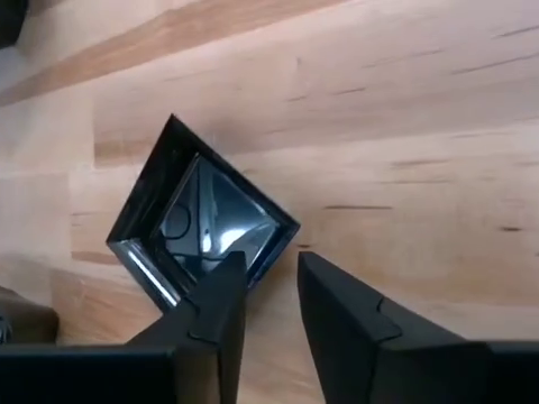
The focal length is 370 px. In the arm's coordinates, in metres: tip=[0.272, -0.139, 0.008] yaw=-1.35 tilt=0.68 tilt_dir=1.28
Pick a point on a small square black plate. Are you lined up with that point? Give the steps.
Small square black plate: at (198, 214)
Going straight down, the gripper lands at: (288, 260)
Error right in the image ~ -0.035 m
Error up in the image ~ 0.013 m
Image right, in the arm's axes = (cos(yaw), sin(yaw)) = (cos(-1.35), sin(-1.35)) = (0.219, -0.976)
Image up, in the arm's axes = (-sin(yaw), cos(yaw)) = (0.976, 0.219)
Move = error right * image right + error up * image up = -0.035 * (0.219, -0.976) + 0.013 * (0.976, 0.219) = (0.005, 0.037) m
New position = tip + move = (0.272, -0.139) + (0.005, 0.037) = (0.277, -0.102) m
Length of the move = sqrt(0.005**2 + 0.037**2) = 0.037 m
Lined up (within 0.02 m)? 0.037 >= 0.02, so no
